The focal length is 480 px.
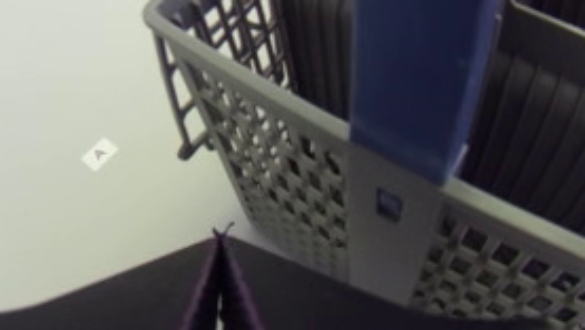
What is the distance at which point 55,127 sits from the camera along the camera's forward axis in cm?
25.7

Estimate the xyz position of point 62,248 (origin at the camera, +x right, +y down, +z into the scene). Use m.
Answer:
(-0.110, 0.043, 0.212)

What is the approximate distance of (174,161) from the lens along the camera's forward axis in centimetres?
23.3

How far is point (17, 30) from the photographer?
12.64 inches

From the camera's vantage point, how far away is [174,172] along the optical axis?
9.04 inches

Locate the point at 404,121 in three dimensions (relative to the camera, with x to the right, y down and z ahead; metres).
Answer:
(0.020, -0.008, 0.085)

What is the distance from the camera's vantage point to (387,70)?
8.1cm

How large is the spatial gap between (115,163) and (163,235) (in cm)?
5.4

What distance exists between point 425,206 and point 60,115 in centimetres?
23.7

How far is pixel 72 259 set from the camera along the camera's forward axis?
0.684 feet

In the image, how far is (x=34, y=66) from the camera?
0.29 metres

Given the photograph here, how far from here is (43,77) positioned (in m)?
0.28

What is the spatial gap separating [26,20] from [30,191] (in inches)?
6.94

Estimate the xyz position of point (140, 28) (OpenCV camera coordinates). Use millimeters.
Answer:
(-100, -90, 297)

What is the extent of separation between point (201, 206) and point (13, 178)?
118 millimetres

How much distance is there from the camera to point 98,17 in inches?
12.28
